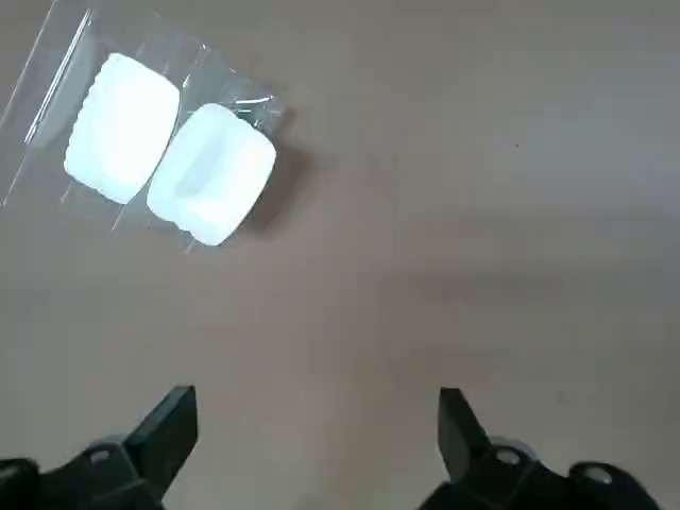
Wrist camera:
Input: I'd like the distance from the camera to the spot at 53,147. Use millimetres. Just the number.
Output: 591
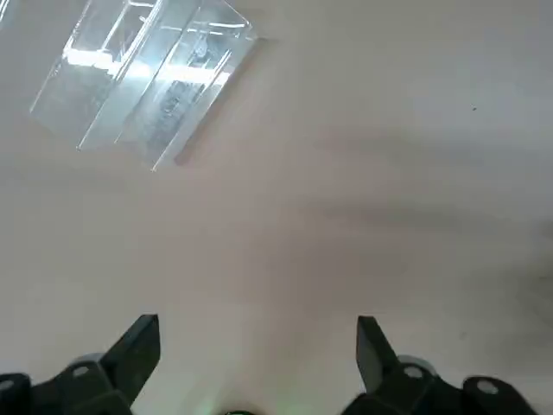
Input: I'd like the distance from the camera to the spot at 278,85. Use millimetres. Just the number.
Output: 488
